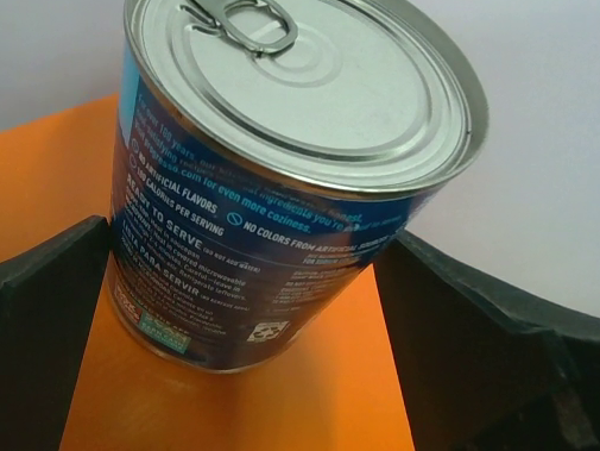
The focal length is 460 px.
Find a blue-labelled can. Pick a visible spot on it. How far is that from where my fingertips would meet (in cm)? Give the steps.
Where the fingertips would meet: at (235, 230), depth ≈ 14.9 cm
Blue-labelled can: at (298, 108), depth ≈ 9.0 cm
Forward = object depth − fingertip depth = 9.0 − 14.9 = -5.9 cm
Right of the fingertips ≈ 1.4 cm
Down from the fingertips ≈ -3.1 cm
Straight-line distance = √(forward² + right² + down²) = √((-5.9)² + 1.4² + (-3.1)²) = 6.8 cm
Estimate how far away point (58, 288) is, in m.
0.110
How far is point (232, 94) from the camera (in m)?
0.087
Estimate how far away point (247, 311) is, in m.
0.114
